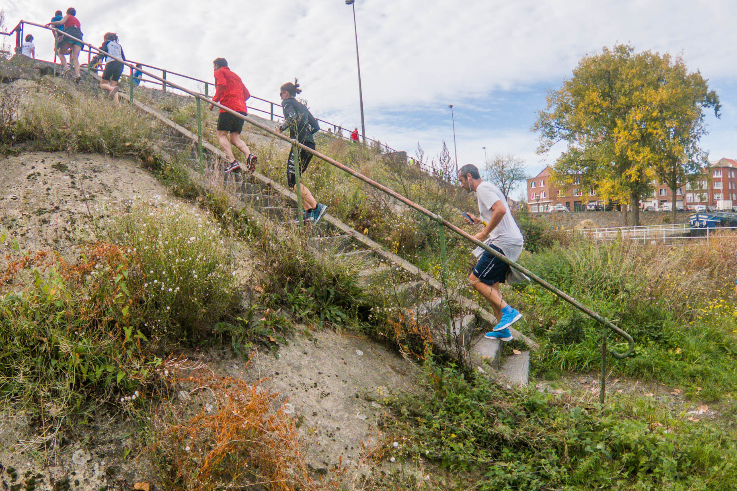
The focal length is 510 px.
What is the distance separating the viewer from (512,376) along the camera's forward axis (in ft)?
16.9

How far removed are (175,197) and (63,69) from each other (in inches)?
379

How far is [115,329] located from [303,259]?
6.85 ft

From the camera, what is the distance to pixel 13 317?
3.10 meters

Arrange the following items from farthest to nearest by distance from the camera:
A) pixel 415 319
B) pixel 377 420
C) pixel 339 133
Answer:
pixel 339 133 > pixel 415 319 > pixel 377 420

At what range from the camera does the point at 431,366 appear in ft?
14.6

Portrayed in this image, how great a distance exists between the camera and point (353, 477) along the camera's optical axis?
3208mm

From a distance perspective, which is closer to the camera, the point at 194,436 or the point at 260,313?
the point at 194,436

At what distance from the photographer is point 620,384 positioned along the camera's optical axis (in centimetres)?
573

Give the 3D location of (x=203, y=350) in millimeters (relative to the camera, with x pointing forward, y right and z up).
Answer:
(3755, -1250, -793)

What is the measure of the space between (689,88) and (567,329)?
2755cm

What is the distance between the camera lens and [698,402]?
17.3 feet

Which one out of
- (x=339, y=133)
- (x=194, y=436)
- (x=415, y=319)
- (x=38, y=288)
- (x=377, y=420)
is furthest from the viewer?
(x=339, y=133)

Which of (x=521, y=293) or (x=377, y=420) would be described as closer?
(x=377, y=420)

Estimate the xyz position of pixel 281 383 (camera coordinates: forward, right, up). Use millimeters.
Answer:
(3785, -666, -1049)

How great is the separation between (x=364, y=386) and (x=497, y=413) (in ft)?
3.52

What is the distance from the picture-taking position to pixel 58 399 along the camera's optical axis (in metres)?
2.90

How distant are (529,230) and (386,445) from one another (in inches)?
414

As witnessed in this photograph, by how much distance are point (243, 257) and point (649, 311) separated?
537cm

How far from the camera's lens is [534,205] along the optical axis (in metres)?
43.0

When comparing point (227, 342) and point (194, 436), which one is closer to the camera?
point (194, 436)

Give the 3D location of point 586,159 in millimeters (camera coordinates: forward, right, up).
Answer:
(30224, 12335, 4838)

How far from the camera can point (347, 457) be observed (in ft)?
11.1
